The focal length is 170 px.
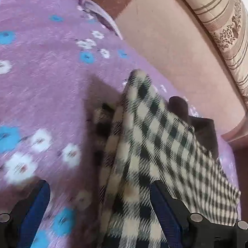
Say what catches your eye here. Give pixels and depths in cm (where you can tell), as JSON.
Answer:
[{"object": "striped bolster cushion", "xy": [231, 23]}, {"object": "folded black-and-cream checked cloth", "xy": [158, 152], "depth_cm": 19.2}]

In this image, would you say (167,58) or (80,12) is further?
(167,58)

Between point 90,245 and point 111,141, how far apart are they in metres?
0.092

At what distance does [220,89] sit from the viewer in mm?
498

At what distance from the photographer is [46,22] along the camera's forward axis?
0.189m

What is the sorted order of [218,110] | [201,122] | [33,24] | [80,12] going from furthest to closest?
1. [218,110]
2. [201,122]
3. [80,12]
4. [33,24]

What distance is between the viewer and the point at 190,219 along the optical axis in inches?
2.88

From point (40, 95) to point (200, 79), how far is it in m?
0.456

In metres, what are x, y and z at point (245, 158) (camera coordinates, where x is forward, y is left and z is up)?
(0.773, -0.674, -0.167)

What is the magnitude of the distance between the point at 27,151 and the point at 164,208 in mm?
104

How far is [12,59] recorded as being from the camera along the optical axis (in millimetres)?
135

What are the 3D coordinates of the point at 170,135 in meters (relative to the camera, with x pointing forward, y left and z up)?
(0.221, -0.060, -0.014)

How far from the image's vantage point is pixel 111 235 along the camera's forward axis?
0.336 feet

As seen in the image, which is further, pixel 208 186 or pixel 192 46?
pixel 192 46

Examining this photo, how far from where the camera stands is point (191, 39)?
0.385m

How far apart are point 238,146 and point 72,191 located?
915 millimetres

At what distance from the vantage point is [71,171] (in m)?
0.138

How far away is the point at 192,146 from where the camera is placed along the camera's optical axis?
0.854 ft
